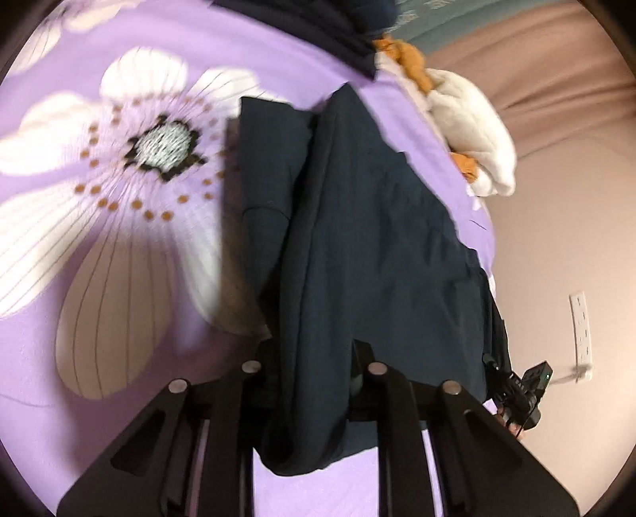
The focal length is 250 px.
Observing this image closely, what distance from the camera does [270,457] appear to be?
68mm

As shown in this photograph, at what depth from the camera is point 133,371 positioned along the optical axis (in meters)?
0.08

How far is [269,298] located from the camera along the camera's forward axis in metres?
0.11

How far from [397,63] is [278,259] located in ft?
2.46

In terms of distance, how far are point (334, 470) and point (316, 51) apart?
0.49 m

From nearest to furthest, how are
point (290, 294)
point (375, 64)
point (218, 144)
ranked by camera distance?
1. point (290, 294)
2. point (218, 144)
3. point (375, 64)

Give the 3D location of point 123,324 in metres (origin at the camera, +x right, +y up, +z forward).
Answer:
(-0.087, -0.028, 0.082)

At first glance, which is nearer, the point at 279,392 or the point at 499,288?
the point at 279,392

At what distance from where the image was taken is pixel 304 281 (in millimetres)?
100

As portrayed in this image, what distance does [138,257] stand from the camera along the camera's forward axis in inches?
3.72

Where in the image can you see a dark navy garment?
[357,222]

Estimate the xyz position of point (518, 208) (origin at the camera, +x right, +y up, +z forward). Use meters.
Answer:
(1.155, 0.304, 1.033)

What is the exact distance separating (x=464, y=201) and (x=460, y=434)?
2.253 feet

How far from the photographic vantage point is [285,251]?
0.381 ft

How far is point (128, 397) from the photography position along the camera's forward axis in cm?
7.2

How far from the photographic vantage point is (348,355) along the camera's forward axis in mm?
87

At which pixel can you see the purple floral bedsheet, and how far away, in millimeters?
(119, 278), 85 millimeters

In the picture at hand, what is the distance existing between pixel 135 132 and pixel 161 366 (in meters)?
0.13

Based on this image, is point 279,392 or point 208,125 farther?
point 208,125
